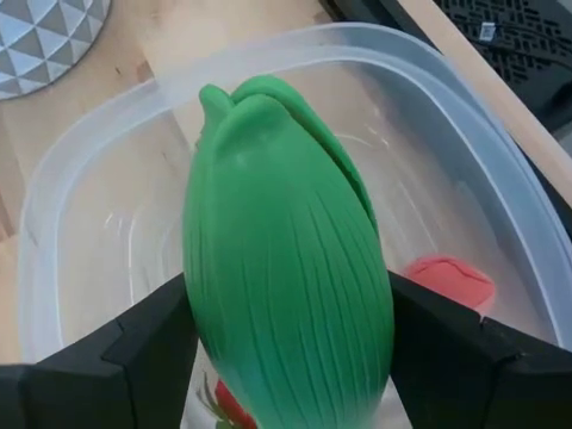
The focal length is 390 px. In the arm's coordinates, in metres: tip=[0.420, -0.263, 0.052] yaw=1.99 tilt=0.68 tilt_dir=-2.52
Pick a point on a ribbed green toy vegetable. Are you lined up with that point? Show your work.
Ribbed green toy vegetable: at (290, 296)
Where the gripper would land if lowered straight down: (285, 283)
Error right in the picture: about 0.003 m
Error up in the picture: about -0.007 m
Picture right, in the arm's axes = (cos(yaw), sin(yaw)) = (cos(1.99), sin(1.99)) = (-0.407, 0.913)
Picture up, in the arm's axes = (-sin(yaw), cos(yaw)) = (-0.913, -0.407)
Move = error right * picture right + error up * picture up = 0.003 * (-0.407, 0.913) + (-0.007) * (-0.913, -0.407) = (0.005, 0.006) m
Goal = tip + move = (0.420, -0.263) + (0.005, 0.006) = (0.425, -0.257) m
Length of the move = sqrt(0.005^2 + 0.006^2) = 0.008 m
Lined up (within 0.02 m)? 0.008 < 0.02, so yes
